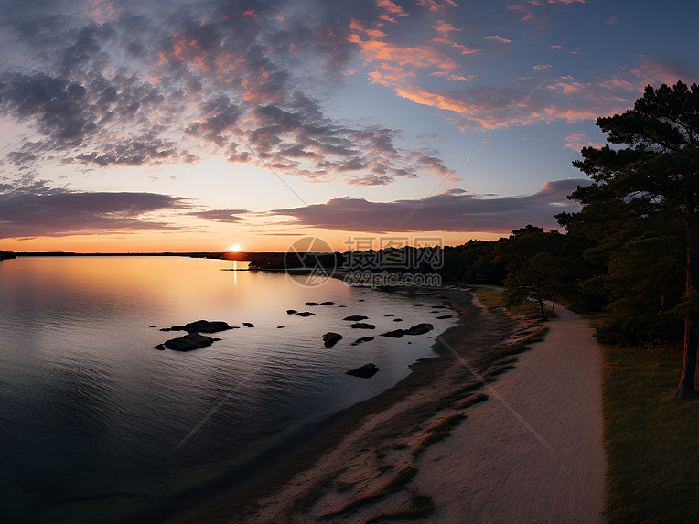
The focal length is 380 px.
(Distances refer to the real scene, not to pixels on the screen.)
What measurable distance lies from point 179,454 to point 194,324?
128 feet

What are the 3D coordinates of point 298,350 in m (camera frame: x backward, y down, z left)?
(-44.20, 10.42, 5.87)

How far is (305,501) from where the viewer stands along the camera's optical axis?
15477 millimetres

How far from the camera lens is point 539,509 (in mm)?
12903

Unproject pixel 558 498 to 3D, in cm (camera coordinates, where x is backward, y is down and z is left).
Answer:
(-1336, 860, -758)

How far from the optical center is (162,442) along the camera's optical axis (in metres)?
22.6

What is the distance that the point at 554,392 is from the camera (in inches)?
954

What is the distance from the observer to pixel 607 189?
62.6 ft

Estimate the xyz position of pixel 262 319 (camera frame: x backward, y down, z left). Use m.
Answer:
(-69.00, 10.56, 15.77)

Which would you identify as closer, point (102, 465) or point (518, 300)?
point (102, 465)

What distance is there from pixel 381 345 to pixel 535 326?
20.9 m

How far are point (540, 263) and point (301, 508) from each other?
47.2m

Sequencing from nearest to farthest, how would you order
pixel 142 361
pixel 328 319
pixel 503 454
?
pixel 503 454, pixel 142 361, pixel 328 319

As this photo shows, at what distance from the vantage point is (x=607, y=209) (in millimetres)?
21517

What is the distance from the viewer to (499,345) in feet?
136

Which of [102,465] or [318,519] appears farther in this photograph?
[102,465]

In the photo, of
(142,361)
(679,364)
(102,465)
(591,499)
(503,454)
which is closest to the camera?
(591,499)

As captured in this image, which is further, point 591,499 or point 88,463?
point 88,463

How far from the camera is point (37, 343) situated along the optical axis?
159ft

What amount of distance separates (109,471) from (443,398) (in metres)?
19.9

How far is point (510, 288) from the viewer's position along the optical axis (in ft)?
185

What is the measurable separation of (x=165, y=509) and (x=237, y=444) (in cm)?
569

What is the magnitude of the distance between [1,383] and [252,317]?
130 ft
